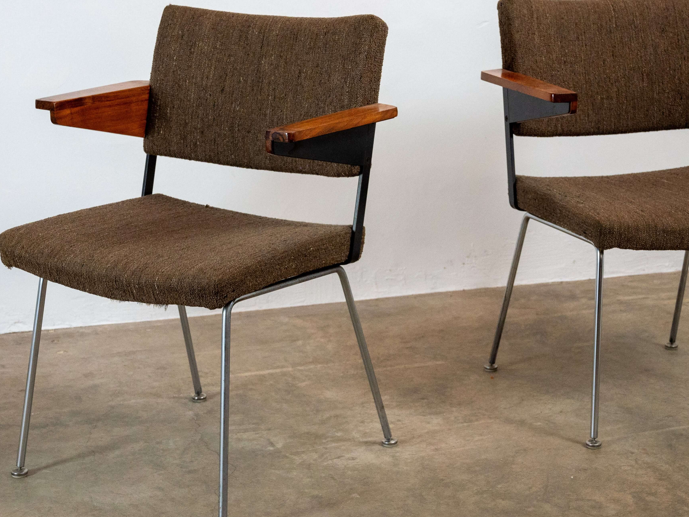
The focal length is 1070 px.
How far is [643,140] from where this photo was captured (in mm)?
3312

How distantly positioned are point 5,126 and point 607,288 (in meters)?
1.80

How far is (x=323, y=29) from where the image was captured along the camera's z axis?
214 centimetres

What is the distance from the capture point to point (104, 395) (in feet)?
8.33

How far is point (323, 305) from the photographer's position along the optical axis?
124 inches

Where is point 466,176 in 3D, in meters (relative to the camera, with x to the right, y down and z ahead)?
(0.37, -0.25, 3.20)

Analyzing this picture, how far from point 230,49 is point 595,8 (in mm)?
886

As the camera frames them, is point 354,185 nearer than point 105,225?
No

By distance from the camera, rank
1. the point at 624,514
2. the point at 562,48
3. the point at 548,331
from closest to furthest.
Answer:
the point at 624,514
the point at 562,48
the point at 548,331

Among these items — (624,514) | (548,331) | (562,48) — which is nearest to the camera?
(624,514)

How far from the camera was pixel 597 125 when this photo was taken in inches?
97.9

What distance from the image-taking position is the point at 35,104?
8.19ft

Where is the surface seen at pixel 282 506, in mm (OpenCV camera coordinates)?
(-112, 456, 1993)

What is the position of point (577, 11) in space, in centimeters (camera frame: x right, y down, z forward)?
(55, -58, 247)

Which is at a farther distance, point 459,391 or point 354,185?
point 354,185

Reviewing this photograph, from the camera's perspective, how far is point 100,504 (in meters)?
2.03

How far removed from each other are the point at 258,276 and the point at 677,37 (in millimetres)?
1293

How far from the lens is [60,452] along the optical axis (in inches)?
88.4

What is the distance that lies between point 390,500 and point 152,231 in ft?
2.21

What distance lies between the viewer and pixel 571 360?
267 centimetres

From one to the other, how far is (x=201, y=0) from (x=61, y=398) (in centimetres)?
113

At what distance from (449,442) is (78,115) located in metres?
1.00

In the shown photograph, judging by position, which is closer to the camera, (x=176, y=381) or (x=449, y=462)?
(x=449, y=462)
